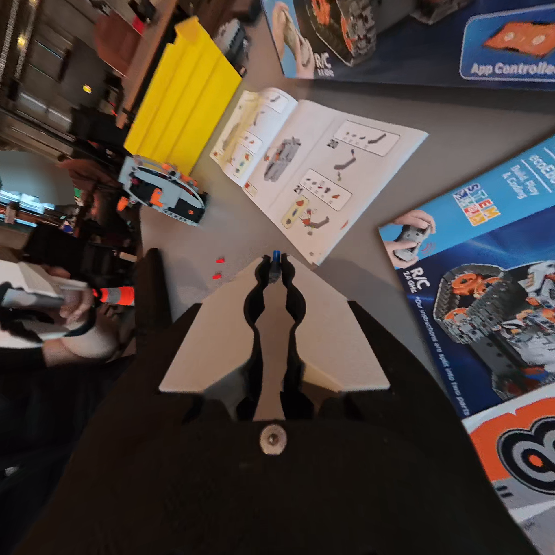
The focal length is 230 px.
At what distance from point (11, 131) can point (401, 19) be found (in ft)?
26.372

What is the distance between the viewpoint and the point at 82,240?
233.9cm

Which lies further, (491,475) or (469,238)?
(469,238)

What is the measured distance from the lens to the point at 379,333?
0.266 ft

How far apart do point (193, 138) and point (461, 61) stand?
44.9 cm

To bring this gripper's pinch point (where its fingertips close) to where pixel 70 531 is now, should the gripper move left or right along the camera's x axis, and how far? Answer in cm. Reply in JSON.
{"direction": "left", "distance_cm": 3.3}

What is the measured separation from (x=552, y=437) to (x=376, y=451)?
0.356ft

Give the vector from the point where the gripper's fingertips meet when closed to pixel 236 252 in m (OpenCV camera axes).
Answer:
(-0.050, -0.019, 0.144)

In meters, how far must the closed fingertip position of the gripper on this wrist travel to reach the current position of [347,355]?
0.091

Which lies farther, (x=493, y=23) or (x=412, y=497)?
(x=493, y=23)

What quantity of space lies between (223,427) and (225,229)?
30.6 cm

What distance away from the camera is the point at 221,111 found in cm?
45.1

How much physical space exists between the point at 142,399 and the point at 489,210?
18.0 cm

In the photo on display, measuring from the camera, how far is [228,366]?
2.76 inches

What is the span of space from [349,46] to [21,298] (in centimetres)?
39.8

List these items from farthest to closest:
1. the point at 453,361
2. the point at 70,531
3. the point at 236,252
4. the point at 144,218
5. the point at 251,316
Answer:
the point at 144,218
the point at 236,252
the point at 453,361
the point at 251,316
the point at 70,531

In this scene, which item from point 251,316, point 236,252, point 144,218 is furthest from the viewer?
point 144,218

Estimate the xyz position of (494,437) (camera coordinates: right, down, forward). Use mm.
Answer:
(100, 74, 107)

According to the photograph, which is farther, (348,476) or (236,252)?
(236,252)

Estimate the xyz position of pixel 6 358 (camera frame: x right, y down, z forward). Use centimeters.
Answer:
(-45.8, 13.7, 39.4)

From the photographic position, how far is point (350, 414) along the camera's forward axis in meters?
0.061

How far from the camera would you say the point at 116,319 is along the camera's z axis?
2.289 metres

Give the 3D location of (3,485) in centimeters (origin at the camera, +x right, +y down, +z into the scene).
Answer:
(-32.4, 24.7, 27.6)

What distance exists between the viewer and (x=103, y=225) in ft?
10.097

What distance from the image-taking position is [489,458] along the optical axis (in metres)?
0.106

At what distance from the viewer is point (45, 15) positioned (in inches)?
171.14

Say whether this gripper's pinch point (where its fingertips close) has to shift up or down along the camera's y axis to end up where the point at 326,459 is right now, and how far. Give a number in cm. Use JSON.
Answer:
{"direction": "down", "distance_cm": 5.0}
